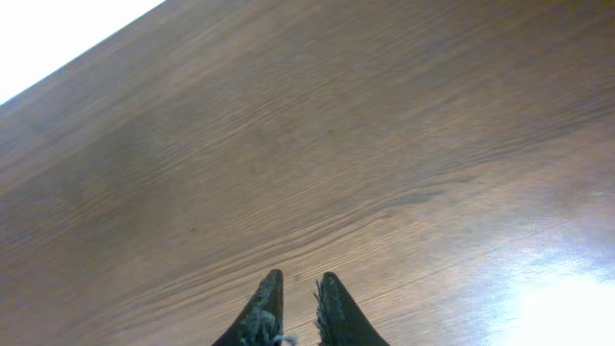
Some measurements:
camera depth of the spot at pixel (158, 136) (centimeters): 43
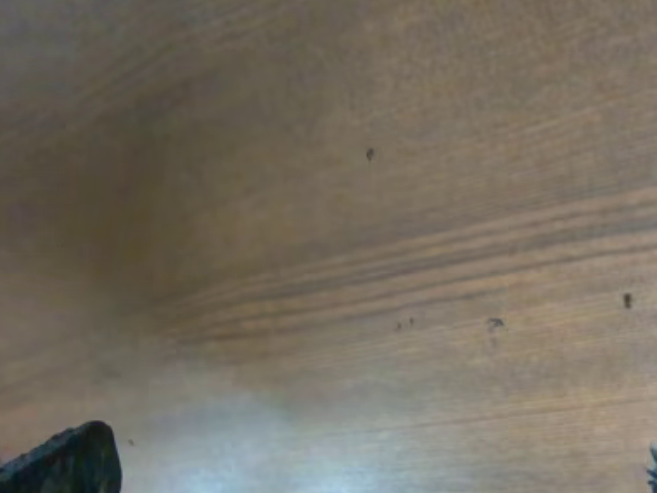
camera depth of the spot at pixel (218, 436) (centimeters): 39
